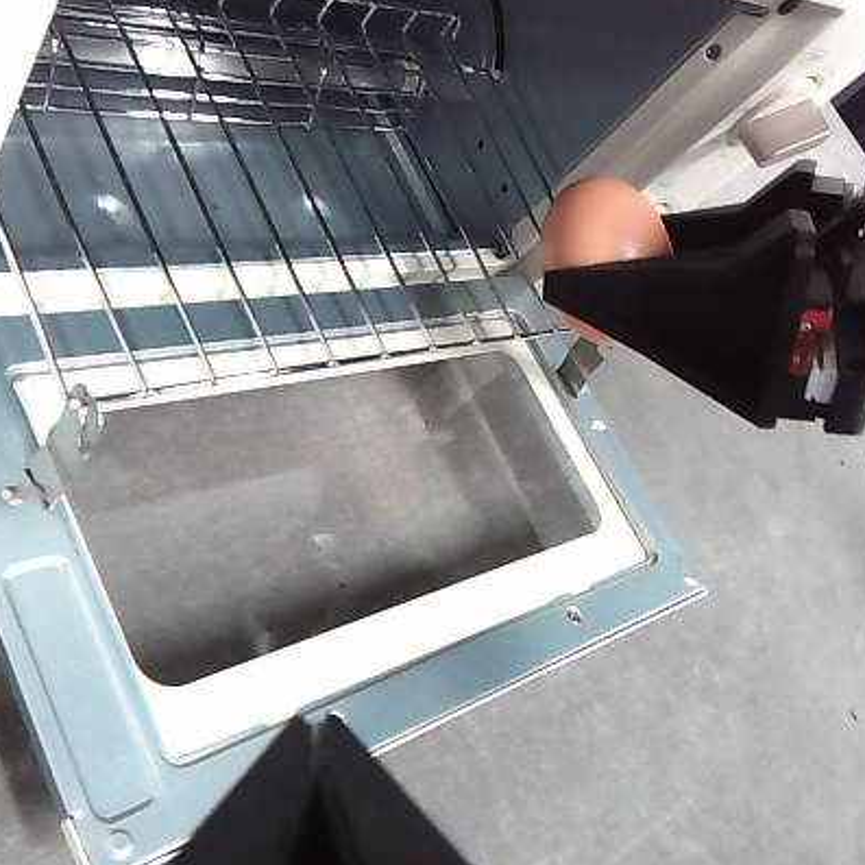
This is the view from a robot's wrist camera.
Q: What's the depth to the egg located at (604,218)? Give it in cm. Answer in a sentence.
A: The egg located at (604,218) appears at a camera distance of 33.5 centimeters.
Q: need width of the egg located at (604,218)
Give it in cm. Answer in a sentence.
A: Side to side, the width of the egg located at (604,218) is about 3.8 centimeters.
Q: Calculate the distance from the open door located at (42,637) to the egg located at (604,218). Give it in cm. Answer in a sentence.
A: The direct distance between the open door located at (42,637) and the egg located at (604,218) works out to 22.7 centimeters.
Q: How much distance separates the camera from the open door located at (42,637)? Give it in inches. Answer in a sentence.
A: The range from the camera to the open door located at (42,637) is 10.3 inches.
